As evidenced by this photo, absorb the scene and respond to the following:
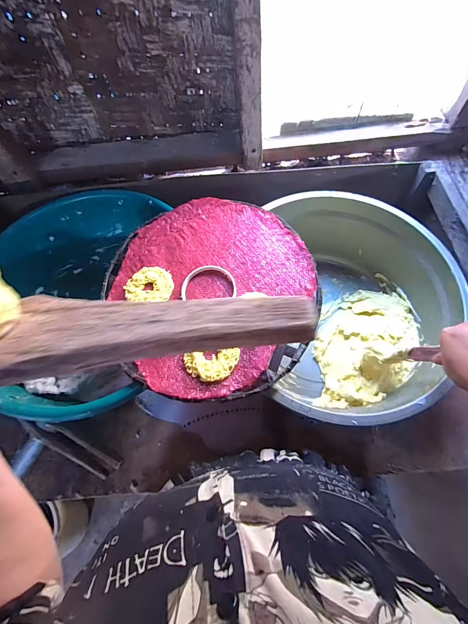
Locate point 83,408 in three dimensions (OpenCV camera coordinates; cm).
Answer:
(-22.4, 14.1, 47.4)

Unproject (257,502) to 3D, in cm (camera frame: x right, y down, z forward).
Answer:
(2.1, 17.0, 28.9)

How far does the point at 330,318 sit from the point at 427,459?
29.8cm

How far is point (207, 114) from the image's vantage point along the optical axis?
67.7 centimetres

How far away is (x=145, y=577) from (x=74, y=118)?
2.735 feet

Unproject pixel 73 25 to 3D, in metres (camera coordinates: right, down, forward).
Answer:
(-0.289, -0.516, 0.528)

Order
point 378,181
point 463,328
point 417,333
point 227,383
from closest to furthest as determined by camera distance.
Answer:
1. point 463,328
2. point 227,383
3. point 417,333
4. point 378,181

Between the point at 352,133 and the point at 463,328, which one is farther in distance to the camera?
the point at 352,133

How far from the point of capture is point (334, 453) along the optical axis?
1.875 ft

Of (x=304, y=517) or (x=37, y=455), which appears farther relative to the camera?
(x=37, y=455)

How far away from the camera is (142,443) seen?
59.0cm

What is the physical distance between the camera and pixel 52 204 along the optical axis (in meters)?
0.618

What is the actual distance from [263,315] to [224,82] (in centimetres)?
68.0

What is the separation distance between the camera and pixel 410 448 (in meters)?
0.566

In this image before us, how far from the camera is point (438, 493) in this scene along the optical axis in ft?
2.883

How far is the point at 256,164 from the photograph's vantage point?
679 millimetres

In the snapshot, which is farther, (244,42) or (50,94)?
(50,94)

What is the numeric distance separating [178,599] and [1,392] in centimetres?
43.5

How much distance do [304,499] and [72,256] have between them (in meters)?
0.676

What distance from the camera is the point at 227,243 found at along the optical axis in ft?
1.768

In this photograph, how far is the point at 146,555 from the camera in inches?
10.15

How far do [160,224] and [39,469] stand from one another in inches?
19.61

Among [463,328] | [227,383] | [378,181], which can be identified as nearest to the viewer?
[463,328]
